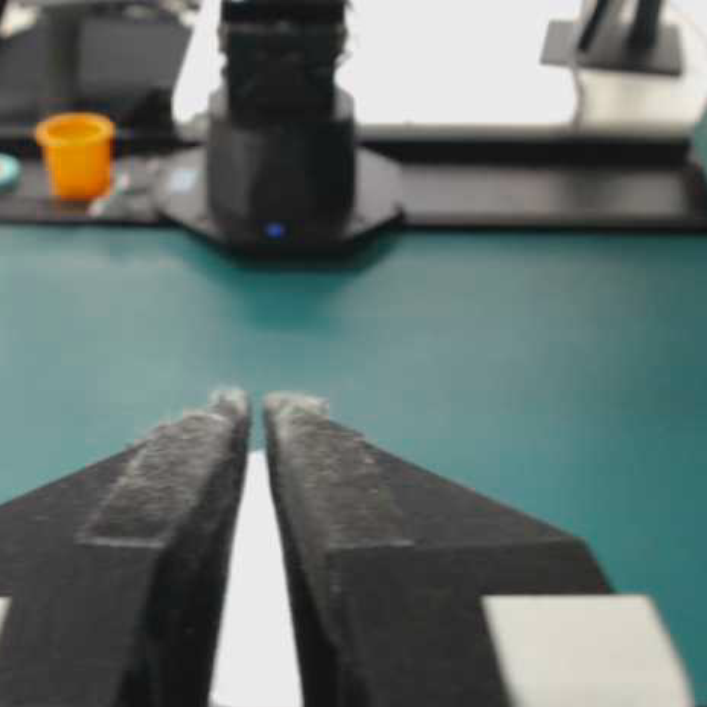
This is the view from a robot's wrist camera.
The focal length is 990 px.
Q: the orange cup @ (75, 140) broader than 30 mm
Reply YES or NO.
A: YES.
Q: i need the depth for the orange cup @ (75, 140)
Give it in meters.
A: 0.874
